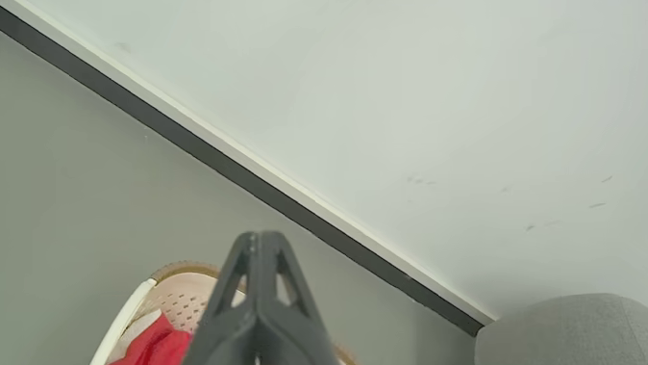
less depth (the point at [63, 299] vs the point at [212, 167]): the point at [63, 299]
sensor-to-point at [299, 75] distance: 67.8 centimetres
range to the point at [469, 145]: 72.7 centimetres
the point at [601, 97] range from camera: 67.6 centimetres
